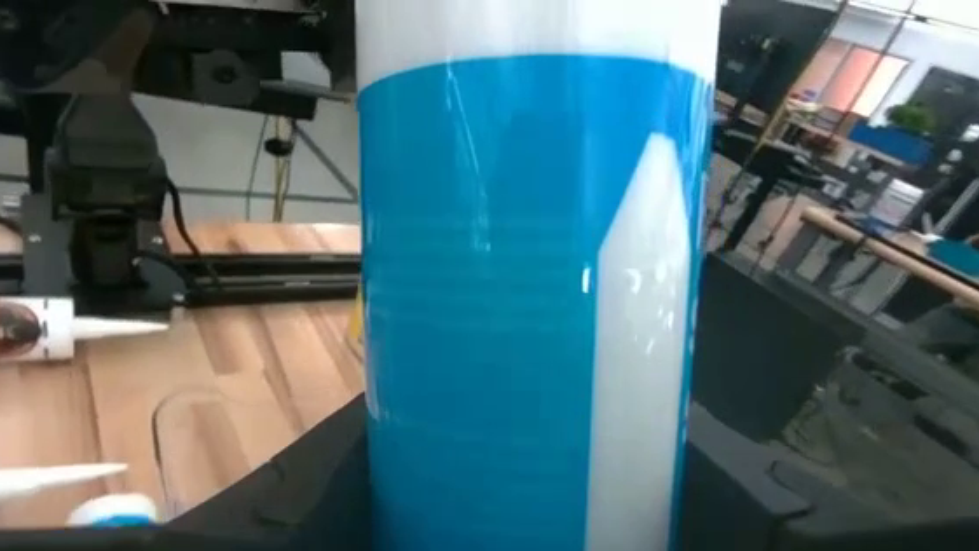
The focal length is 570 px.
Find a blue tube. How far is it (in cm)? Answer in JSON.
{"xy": [527, 332], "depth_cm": 7.0}
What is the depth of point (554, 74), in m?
0.065
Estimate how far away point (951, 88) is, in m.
3.293
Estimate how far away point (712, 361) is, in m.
2.325
